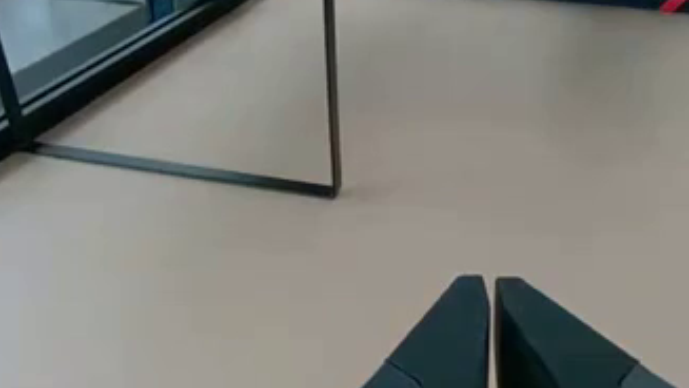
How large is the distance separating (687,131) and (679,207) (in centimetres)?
10.4

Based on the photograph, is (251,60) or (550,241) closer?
(550,241)

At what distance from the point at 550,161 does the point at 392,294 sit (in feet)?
0.534

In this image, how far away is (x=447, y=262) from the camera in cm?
34.3

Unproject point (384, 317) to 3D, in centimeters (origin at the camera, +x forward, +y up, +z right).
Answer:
(31.3, -5.6, 1.9)

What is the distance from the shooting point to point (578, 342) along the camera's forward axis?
0.077 m

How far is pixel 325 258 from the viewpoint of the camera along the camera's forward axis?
1.150ft

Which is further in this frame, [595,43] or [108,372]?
[595,43]

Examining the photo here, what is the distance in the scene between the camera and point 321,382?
28.2 centimetres

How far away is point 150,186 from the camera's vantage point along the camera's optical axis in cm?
41.3

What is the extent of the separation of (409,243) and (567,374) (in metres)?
0.289

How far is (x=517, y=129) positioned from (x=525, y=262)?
0.147m

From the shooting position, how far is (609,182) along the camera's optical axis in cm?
40.4

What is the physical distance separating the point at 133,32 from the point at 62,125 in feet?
0.492

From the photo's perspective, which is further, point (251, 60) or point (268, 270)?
point (251, 60)

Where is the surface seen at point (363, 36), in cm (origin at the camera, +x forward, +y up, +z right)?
(61.8, 14.2, 1.9)

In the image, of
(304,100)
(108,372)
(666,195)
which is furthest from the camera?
(304,100)

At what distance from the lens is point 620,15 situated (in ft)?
2.172

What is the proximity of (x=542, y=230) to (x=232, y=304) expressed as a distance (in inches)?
6.55

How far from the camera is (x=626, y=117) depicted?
475 millimetres

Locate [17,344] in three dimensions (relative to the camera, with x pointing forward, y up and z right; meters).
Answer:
(0.310, -0.064, -0.138)

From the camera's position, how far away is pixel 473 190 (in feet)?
1.306

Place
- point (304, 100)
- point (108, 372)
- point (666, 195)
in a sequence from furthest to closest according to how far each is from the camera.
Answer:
point (304, 100)
point (666, 195)
point (108, 372)
